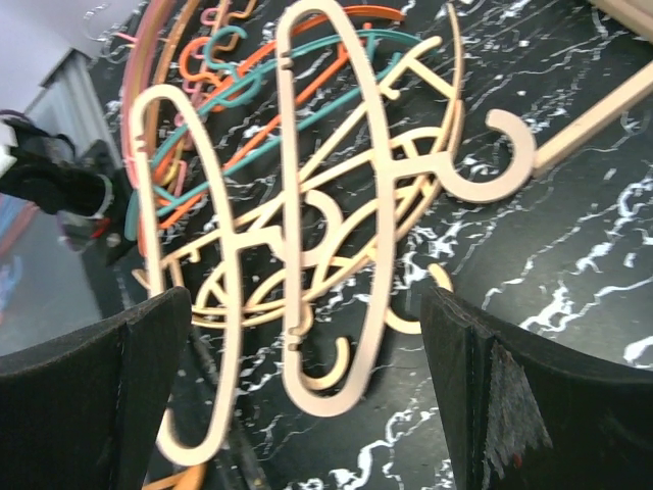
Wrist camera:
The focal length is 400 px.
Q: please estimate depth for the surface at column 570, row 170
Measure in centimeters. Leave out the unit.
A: 32.6
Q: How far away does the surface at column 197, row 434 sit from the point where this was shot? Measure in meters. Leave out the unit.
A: 0.440
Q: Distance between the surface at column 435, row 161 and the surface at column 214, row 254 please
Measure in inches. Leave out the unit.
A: 10.7
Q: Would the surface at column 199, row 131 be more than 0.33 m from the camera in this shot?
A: yes
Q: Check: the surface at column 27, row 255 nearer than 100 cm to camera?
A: yes
